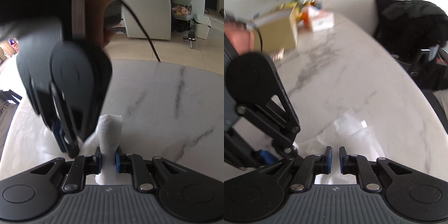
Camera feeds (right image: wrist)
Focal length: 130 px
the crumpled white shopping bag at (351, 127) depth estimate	21 cm
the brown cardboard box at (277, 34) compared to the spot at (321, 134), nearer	the spot at (321, 134)
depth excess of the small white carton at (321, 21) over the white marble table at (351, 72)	14 cm
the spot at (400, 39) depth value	76 cm
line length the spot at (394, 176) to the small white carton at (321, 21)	55 cm
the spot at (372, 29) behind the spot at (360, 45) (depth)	59 cm
